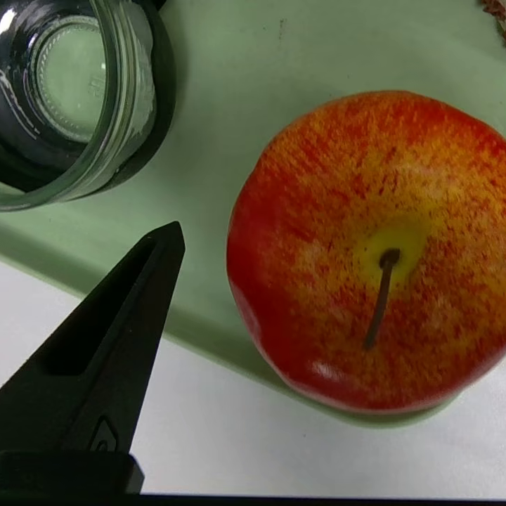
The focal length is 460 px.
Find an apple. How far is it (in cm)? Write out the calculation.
Position in the image: (388, 229)
Edges: (312, 398), (459, 110)
Apparent span = √((459 − 312)² + (398 − 110)²) = 323 px
Physical span ≈ 7.1 cm
Depth = focal length × physical span / apparent span = 460 × 7.1 / 323 = 10.1 cm
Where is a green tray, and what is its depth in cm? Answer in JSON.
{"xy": [273, 55], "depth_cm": 15.1}
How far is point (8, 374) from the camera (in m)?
0.189
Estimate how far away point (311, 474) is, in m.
0.186
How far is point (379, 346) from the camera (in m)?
0.099
